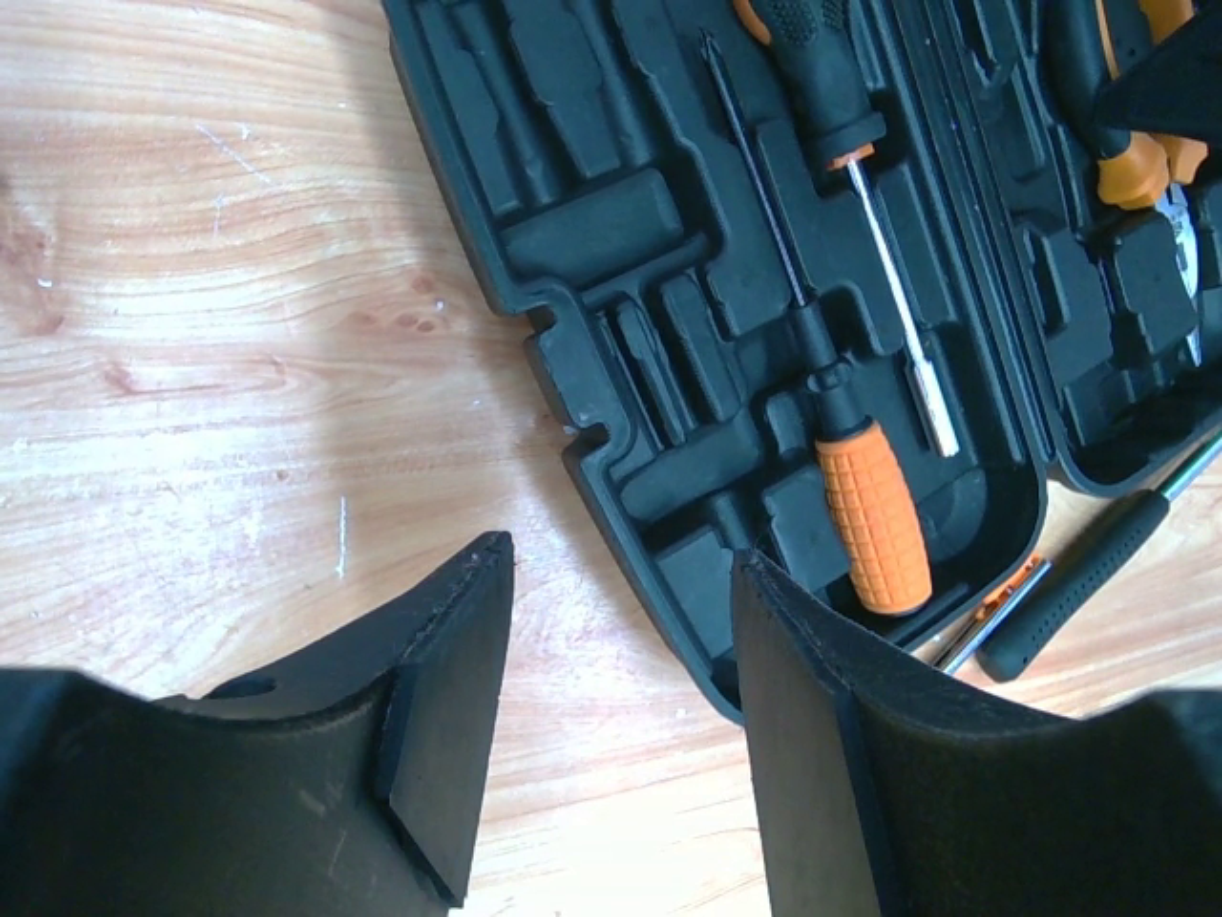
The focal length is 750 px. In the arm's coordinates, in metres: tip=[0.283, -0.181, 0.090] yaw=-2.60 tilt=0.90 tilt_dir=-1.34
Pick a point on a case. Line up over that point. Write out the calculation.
Case: pixel (592, 172)
Going straight down, the gripper lands at: (527, 516)
Offset right in the picture ≈ 0.008 m
Offset up in the picture ≈ 0.093 m
Picture right, in the arm's axes = (cos(yaw), sin(yaw)) = (cos(-2.60), sin(-2.60)) = (-0.857, -0.516)
Picture up, in the arm's axes = (-sin(yaw), cos(yaw)) = (0.516, -0.857)
Move = offset right × picture right + offset up × picture up = 0.008 × (-0.857, -0.516) + 0.093 × (0.516, -0.857) = (0.041, -0.084) m
Target = tip + move = (0.283, -0.181) + (0.041, -0.084) = (0.324, -0.265) m
Length of the move = √(0.041² + (-0.084)²) = 0.093 m
Lined up already (within 0.02 m)? 0.093 ≥ 0.02, so no
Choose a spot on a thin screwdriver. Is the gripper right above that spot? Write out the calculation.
Thin screwdriver: pixel (804, 33)
Going straight down, the gripper lands at: (527, 516)
Offset right in the picture ≈ 0.069 m
Offset up in the picture ≈ 0.140 m
Picture right, in the arm's axes = (cos(yaw), sin(yaw)) = (cos(-2.60), sin(-2.60)) = (-0.857, -0.516)
Picture up, in the arm's axes = (-sin(yaw), cos(yaw)) = (0.516, -0.857)
Move = offset right × picture right + offset up × picture up = 0.069 × (-0.857, -0.516) + 0.140 × (0.516, -0.857) = (0.013, -0.156) m
Target = tip + move = (0.283, -0.181) + (0.013, -0.156) = (0.296, -0.337) m
Length of the move = √(0.013² + (-0.156)²) = 0.157 m
Lined up (within 0.02 m)? 0.157 ≥ 0.02, so no
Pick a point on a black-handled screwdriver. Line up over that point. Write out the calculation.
Black-handled screwdriver: pixel (1110, 543)
Going straight down, the gripper lands at: (527, 516)
Offset right in the picture ≈ 0.235 m
Offset up in the picture ≈ -0.013 m
Picture right, in the arm's axes = (cos(yaw), sin(yaw)) = (cos(-2.60), sin(-2.60)) = (-0.857, -0.516)
Picture up, in the arm's axes = (-sin(yaw), cos(yaw)) = (0.516, -0.857)
Move = offset right × picture right + offset up × picture up = 0.235 × (-0.857, -0.516) + (-0.013) × (0.516, -0.857) = (-0.208, -0.110) m
Target = tip + move = (0.283, -0.181) + (-0.208, -0.110) = (0.075, -0.291) m
Length of the move = √((-0.208)² + (-0.110)²) = 0.235 m
Lined up already (within 0.02 m)? 0.235 ≥ 0.02, so no
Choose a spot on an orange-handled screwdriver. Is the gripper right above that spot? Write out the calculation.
Orange-handled screwdriver: pixel (871, 505)
Going straight down, the gripper lands at: (527, 516)
Offset right in the picture ≈ 0.100 m
Offset up in the picture ≈ 0.005 m
Picture right, in the arm's axes = (cos(yaw), sin(yaw)) = (cos(-2.60), sin(-2.60)) = (-0.857, -0.516)
Picture up, in the arm's axes = (-sin(yaw), cos(yaw)) = (0.516, -0.857)
Move = offset right × picture right + offset up × picture up = 0.100 × (-0.857, -0.516) + 0.005 × (0.516, -0.857) = (-0.083, -0.056) m
Target = tip + move = (0.283, -0.181) + (-0.083, -0.056) = (0.200, -0.237) m
Length of the move = √((-0.083)² + (-0.056)²) = 0.100 m
Lined up (within 0.02 m)? 0.100 ≥ 0.02, so no
